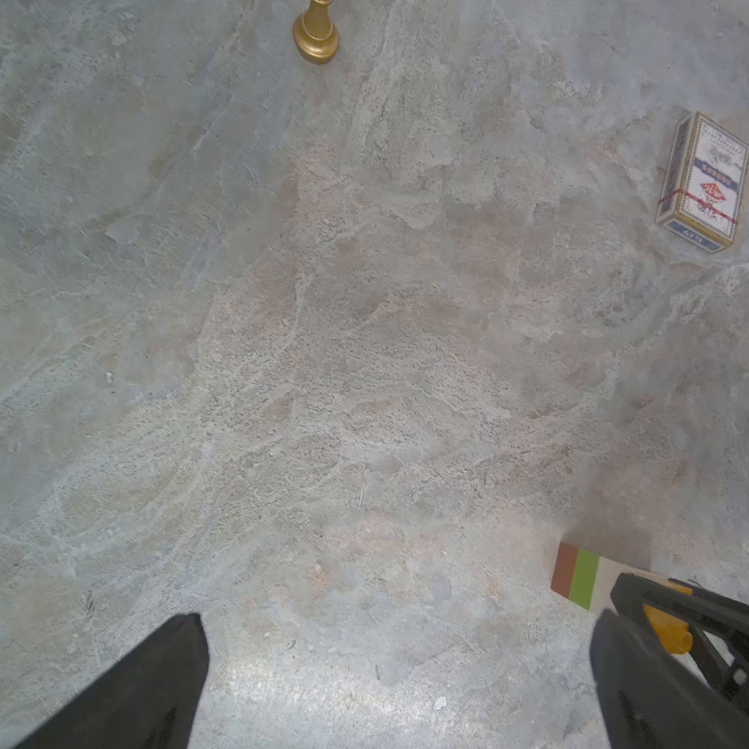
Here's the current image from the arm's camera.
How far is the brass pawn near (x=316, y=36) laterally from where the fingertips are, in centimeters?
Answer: 5.1 centimeters to the left
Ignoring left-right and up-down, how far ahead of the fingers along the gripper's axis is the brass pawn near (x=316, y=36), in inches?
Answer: 10.3 inches
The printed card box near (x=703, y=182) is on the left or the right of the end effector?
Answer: Right
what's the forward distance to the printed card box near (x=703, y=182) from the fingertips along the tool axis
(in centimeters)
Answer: 28.9 centimeters
